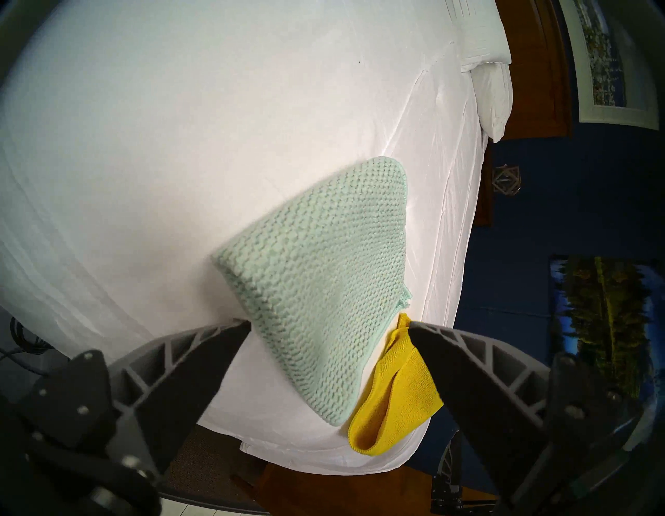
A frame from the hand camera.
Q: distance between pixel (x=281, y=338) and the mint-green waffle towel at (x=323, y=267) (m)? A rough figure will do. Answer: Close to 0.05 metres.
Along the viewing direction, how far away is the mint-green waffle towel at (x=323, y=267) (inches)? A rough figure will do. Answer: Estimated at 6 inches.
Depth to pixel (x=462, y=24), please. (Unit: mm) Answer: Somewhere near 739 millimetres.
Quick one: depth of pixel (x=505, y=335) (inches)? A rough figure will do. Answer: Pixel (x=505, y=335) sits about 51 inches away.
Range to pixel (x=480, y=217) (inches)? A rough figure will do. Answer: Looks like 73 inches.
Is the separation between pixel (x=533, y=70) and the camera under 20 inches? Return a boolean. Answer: false
